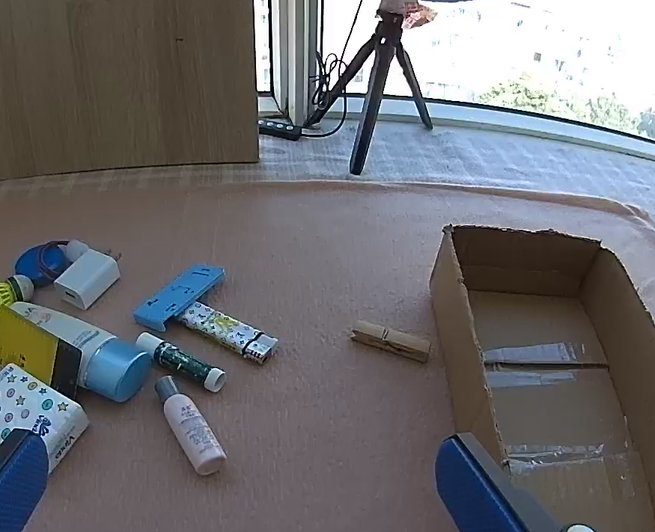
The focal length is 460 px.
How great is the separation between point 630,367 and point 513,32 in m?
0.54

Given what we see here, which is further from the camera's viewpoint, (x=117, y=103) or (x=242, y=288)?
(x=117, y=103)

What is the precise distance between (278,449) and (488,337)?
0.18 meters

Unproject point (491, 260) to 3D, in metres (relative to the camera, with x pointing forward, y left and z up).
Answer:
(0.371, -0.138, 0.006)

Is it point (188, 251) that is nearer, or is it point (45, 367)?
point (45, 367)

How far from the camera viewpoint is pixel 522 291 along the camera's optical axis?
38.9cm

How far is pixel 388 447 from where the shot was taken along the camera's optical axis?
10.99 inches

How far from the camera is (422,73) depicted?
0.66 meters

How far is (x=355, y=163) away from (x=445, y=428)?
1.065 ft

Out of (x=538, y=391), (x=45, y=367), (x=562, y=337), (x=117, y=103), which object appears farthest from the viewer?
(x=117, y=103)

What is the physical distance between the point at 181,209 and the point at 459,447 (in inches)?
16.08

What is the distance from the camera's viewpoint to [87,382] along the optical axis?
0.27 metres

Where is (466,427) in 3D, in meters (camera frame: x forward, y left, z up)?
(0.271, -0.091, -0.099)

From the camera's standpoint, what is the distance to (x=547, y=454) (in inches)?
10.90

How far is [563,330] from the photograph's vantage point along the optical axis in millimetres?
363

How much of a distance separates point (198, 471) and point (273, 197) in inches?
11.84

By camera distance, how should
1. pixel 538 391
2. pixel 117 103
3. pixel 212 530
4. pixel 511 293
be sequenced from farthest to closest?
1. pixel 117 103
2. pixel 511 293
3. pixel 538 391
4. pixel 212 530

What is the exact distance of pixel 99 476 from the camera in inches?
9.43

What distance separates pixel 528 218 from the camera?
1.614 feet

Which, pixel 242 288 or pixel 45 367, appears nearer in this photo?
pixel 45 367

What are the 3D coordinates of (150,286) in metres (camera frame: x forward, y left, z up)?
(0.366, 0.147, -0.017)

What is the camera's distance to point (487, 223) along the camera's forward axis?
1.557 ft

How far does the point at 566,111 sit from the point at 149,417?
2.582ft
